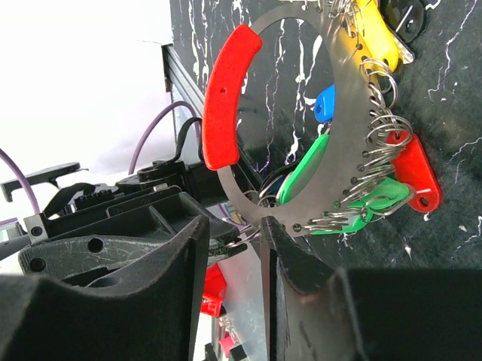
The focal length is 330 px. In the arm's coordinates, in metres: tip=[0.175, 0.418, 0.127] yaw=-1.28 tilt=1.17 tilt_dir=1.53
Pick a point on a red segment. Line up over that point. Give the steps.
Red segment: at (414, 172)
Spot straight below the gripper: (378, 179)
Gap right in the picture ≈ 0.009 m
Gap up in the picture ≈ 0.005 m
Picture right, in the arm's axes = (cos(yaw), sin(yaw)) = (cos(-1.28), sin(-1.28)) = (0.287, -0.958)
Picture up, in the arm's axes = (-sin(yaw), cos(yaw)) = (0.958, 0.287)
Move = gap right * picture right + gap up * picture up = 0.009 * (0.287, -0.958) + 0.005 * (0.958, 0.287) = (0.007, -0.007) m
New position = tip + move = (0.175, 0.418) + (0.007, -0.007) = (0.182, 0.411) m
Length of the move = sqrt(0.007^2 + (-0.007)^2) = 0.010 m
Already lined up (within 0.02 m)? 0.010 < 0.02, so yes
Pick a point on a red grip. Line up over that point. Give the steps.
Red grip: at (243, 43)
Spot straight below the gripper: (378, 179)
Gap right in the picture ≈ -0.063 m
Gap up in the picture ≈ 0.064 m
Picture right, in the arm's axes = (cos(yaw), sin(yaw)) = (cos(-1.28), sin(-1.28)) = (0.287, -0.958)
Picture up, in the arm's axes = (-sin(yaw), cos(yaw)) = (0.958, 0.287)
Move = gap right * picture right + gap up * picture up = -0.063 * (0.287, -0.958) + 0.064 * (0.958, 0.287) = (0.043, 0.079) m
New position = tip + move = (0.175, 0.418) + (0.043, 0.079) = (0.218, 0.497) m
Length of the move = sqrt(0.043^2 + 0.079^2) = 0.090 m
Already lined up (within 0.02 m)? 0.090 >= 0.02, so no
